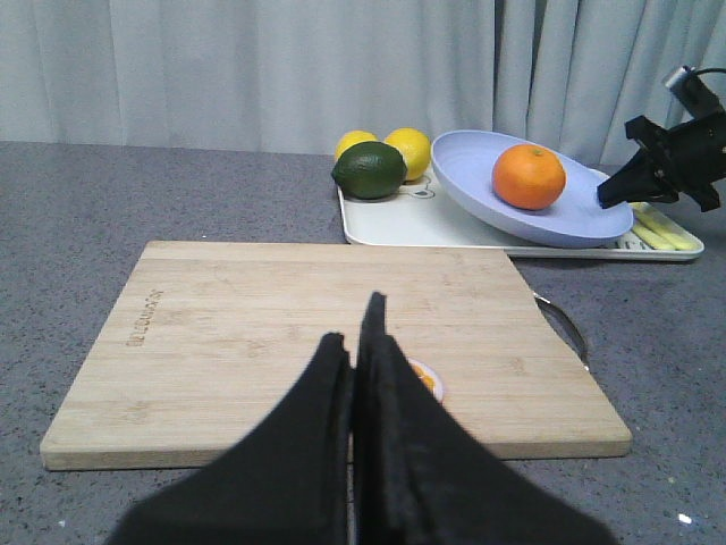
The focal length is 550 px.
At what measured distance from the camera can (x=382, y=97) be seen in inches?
31.22

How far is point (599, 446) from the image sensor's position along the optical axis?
1.076 ft

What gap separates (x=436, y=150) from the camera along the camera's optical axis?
0.635 metres

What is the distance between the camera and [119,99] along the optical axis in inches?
29.75

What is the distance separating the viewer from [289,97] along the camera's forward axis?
0.780 metres

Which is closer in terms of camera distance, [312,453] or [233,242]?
[312,453]

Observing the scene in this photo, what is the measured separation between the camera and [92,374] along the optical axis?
0.343 metres

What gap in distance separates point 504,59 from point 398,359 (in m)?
0.757

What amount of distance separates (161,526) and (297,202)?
60.9 cm

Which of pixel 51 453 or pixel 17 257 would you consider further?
pixel 17 257

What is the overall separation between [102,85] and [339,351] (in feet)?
2.493

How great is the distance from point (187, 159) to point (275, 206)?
0.631 feet

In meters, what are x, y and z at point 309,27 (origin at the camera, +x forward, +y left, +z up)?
(0.740, 0.073, 0.290)

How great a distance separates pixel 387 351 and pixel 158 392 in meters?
0.272

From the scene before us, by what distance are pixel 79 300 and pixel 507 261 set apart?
366 mm

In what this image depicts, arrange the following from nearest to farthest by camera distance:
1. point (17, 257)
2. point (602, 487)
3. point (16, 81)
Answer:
1. point (602, 487)
2. point (17, 257)
3. point (16, 81)

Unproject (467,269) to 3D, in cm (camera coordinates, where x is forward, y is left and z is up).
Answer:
(49.7, -9.3, -2.0)

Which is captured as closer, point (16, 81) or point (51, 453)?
point (51, 453)

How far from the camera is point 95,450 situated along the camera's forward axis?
29.4 cm

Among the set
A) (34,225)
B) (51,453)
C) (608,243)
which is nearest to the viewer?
(51,453)

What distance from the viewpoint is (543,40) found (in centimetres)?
77.7

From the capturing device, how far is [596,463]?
32.8cm

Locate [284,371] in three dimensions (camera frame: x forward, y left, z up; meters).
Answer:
(0.357, 0.051, -0.080)
